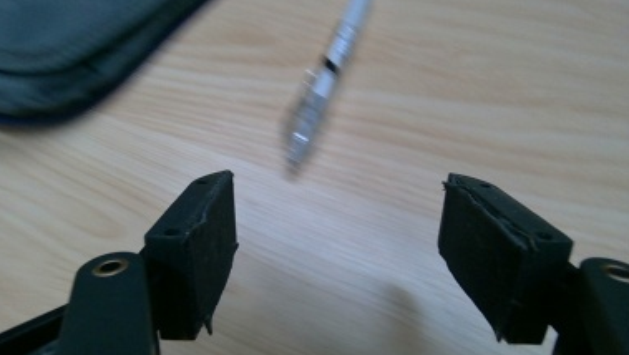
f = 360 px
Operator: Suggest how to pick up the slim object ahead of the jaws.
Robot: Align the jaws across its narrow barrel and close them gently around the middle.
Operator: Please tell me the depth of point (525, 201) as seen from the camera. (in centimetres) A rough figure will do.
Robot: 14
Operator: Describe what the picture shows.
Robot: Two dark gripper jaws are open above a light wood-grain surface, with a silvery pen lying ahead of them and part of a dark fabric item at the top left.
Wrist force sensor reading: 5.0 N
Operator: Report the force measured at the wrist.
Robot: 5.0 N
Operator: Are the camera and the pen at (324, 77) more than 7 centimetres apart? Answer yes or no.
Robot: yes
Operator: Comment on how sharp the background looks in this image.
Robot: Blurry and out of focus
